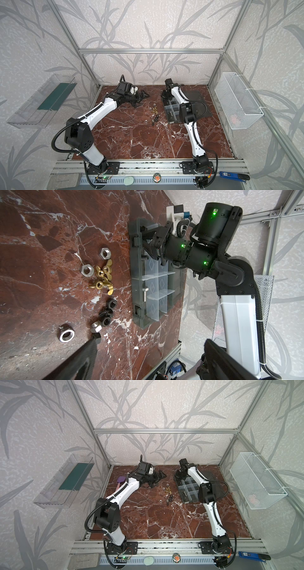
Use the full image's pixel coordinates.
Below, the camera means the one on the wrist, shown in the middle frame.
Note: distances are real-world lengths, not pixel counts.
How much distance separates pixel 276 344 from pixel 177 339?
1.516 ft

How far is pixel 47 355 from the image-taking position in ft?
0.651

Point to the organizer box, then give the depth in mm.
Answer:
[136,282], 321 mm

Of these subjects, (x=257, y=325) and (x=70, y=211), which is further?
(x=257, y=325)

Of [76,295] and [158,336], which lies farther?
[158,336]

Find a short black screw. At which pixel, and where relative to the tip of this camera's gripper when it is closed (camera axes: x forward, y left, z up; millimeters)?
[144, 256], offset (214, 18, 125)

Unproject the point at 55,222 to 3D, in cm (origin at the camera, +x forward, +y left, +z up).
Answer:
(18.5, 16.5, 10.1)

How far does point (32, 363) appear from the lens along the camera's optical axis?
184 mm

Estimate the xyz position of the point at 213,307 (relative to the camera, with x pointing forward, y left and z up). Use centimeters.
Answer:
(63.7, -37.6, -13.0)

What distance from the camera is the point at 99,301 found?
0.263 meters

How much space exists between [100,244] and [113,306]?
0.146 meters

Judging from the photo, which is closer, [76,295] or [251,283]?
[251,283]

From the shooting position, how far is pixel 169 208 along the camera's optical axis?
286 millimetres

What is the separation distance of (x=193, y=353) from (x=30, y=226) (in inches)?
34.54

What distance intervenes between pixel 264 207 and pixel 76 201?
2.324ft

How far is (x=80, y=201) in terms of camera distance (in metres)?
0.207

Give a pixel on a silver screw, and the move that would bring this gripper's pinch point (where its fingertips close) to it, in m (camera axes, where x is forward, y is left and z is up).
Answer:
(144,294), offset (0.239, 0.020, 0.021)

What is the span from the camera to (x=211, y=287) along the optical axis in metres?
0.645

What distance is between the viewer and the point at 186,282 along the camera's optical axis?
73.4 cm

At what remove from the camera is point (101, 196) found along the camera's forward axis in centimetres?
23.6
